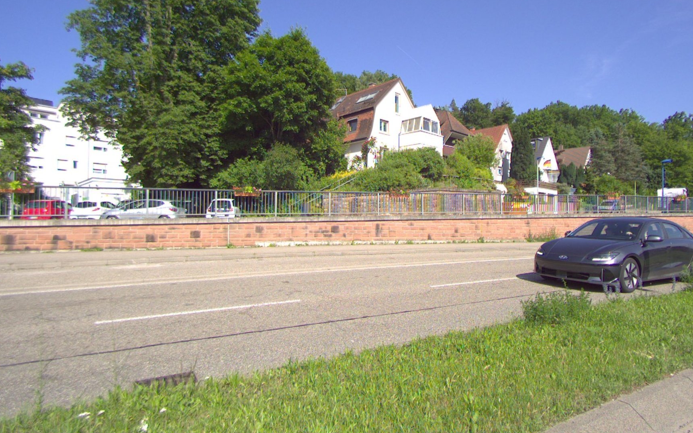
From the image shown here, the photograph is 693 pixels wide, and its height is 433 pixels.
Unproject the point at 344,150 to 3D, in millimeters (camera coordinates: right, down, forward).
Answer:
(-212, -5842, 36045)

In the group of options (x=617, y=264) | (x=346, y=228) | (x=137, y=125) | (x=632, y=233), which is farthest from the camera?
(x=137, y=125)

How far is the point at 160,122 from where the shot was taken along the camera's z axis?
1010 inches

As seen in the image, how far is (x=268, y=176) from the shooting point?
24.9 metres

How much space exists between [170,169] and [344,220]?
49.5 ft

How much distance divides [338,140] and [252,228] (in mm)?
16512

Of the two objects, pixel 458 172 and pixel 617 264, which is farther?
pixel 458 172

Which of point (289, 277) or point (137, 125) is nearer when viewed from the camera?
point (289, 277)

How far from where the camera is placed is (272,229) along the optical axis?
51.5ft

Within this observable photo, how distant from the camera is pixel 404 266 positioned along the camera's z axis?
34.7 ft

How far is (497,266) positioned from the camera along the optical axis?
429 inches

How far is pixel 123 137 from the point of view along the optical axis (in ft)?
89.2

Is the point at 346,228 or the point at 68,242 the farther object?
the point at 346,228

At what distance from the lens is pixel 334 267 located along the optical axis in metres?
10.3

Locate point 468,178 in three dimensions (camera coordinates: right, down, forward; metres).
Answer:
(9.31, -2.76, 30.04)

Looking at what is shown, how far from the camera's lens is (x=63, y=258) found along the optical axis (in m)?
10.3

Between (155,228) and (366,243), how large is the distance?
7.72 m

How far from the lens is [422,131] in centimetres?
3539

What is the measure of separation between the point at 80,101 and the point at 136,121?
414 centimetres

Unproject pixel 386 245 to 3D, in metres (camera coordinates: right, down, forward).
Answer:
(1.52, 1.06, 15.16)

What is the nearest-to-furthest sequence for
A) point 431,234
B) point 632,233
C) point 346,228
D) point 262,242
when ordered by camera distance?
1. point 632,233
2. point 262,242
3. point 346,228
4. point 431,234

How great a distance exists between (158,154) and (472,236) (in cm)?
2084

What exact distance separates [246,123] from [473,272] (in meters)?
21.5
